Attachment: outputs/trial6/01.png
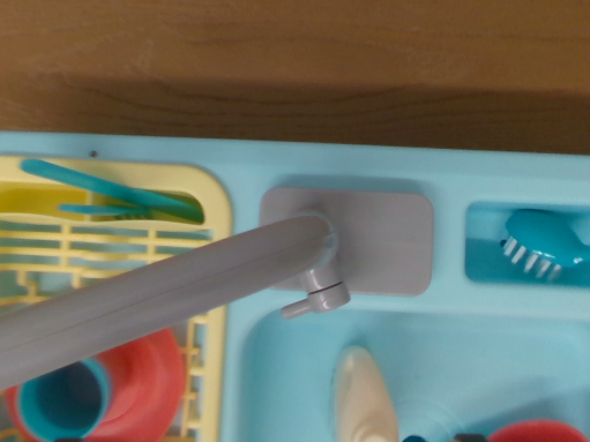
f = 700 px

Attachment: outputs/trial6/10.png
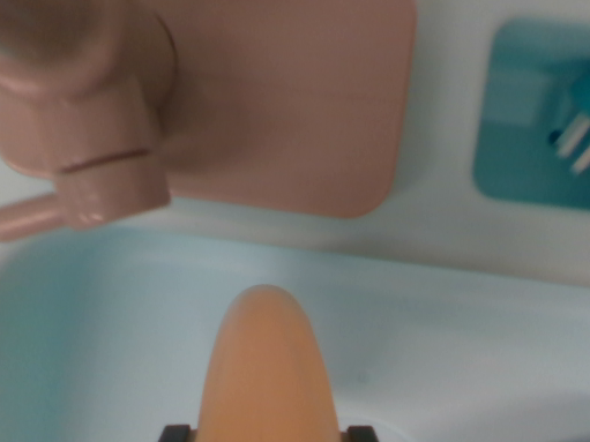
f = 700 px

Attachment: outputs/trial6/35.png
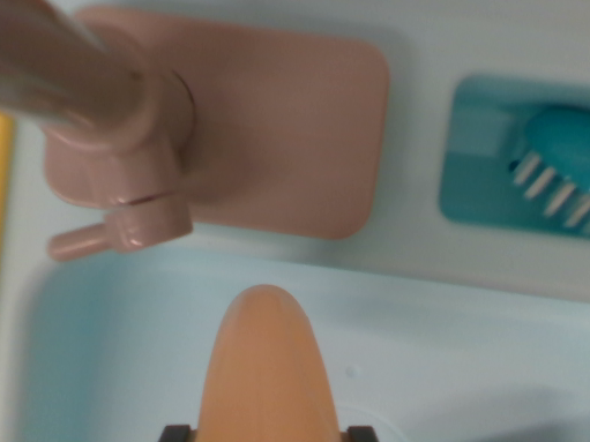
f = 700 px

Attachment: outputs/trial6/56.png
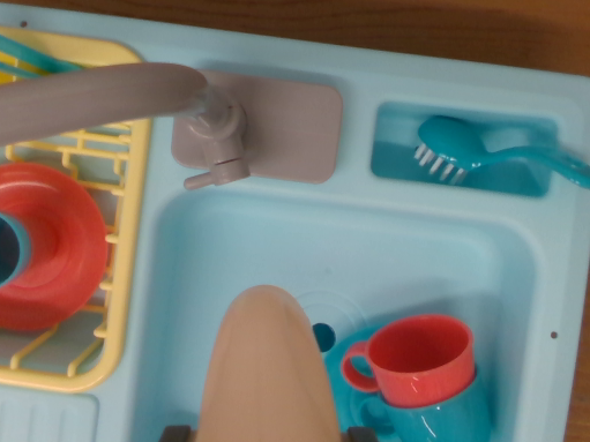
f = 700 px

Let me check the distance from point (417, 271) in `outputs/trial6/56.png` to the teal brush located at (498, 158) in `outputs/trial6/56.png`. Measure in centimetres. About 9.1 cm
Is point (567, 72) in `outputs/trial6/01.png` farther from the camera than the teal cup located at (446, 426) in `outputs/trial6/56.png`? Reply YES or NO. YES
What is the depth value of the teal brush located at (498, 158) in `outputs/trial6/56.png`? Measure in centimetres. About 37.3 cm
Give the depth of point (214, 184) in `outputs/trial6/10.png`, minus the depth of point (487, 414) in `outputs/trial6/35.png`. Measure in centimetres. -11.2 cm
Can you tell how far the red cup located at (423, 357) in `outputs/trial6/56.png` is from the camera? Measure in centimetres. About 41.1 cm
